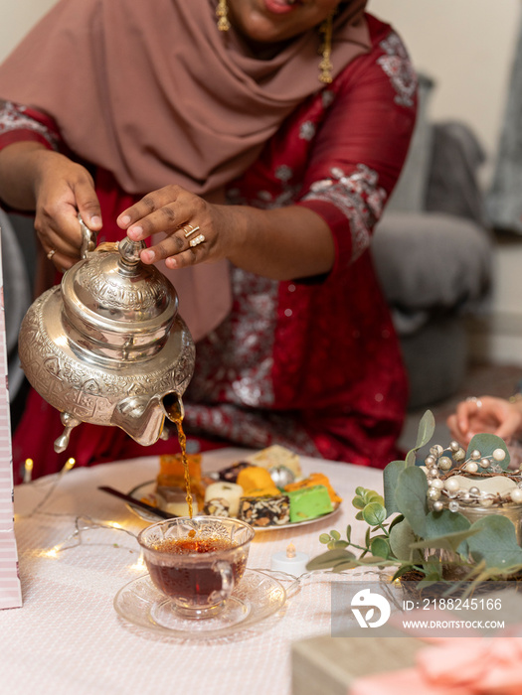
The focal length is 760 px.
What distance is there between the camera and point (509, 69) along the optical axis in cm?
349

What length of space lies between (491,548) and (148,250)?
1.30ft

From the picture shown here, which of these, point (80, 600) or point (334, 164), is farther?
point (334, 164)

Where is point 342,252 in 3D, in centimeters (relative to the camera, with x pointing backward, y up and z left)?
(-118, 15, -13)

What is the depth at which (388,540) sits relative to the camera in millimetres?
666

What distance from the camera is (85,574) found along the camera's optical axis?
768mm

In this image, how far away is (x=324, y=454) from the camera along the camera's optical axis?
1493 millimetres

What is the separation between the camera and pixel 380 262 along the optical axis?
2801mm

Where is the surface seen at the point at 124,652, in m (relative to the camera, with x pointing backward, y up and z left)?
(-0.61, -0.24, 0.11)

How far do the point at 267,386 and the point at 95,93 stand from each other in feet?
2.00

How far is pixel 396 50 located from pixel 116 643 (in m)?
1.14

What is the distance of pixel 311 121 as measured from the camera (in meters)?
1.33

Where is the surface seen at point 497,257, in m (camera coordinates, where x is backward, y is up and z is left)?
(-3.83, 0.45, -1.19)

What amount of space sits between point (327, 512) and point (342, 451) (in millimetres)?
653

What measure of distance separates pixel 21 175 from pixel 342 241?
48cm

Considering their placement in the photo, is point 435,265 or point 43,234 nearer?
point 43,234

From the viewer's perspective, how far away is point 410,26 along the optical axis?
150 inches

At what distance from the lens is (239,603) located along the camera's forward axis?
2.23 ft

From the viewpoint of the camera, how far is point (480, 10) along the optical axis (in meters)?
3.59

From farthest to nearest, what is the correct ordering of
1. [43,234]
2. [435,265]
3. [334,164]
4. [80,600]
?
[435,265] → [334,164] → [43,234] → [80,600]

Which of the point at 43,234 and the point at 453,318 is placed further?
the point at 453,318

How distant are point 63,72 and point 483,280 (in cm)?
241

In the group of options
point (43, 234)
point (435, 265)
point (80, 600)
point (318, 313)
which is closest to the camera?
point (80, 600)
